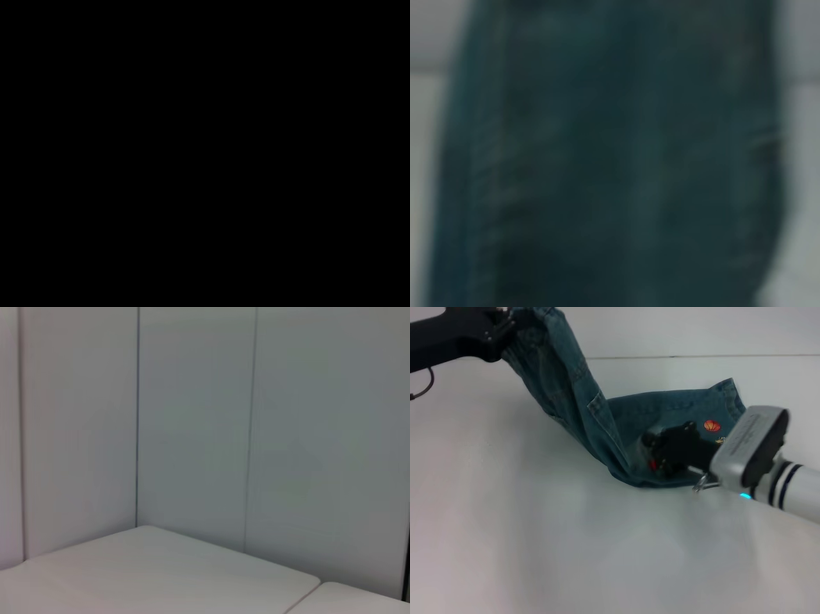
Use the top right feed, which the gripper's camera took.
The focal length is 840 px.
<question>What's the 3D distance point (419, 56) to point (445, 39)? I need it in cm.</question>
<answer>That's roughly 2.9 cm.</answer>
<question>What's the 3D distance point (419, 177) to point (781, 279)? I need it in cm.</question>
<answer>That's roughly 24.3 cm.</answer>
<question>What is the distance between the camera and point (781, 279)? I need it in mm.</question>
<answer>It's roughly 485 mm from the lens.</answer>
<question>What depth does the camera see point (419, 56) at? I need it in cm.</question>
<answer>Estimated at 78.5 cm.</answer>
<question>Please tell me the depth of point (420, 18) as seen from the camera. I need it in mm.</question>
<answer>I'd estimate 771 mm.</answer>
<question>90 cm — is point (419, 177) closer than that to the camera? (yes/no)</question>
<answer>yes</answer>
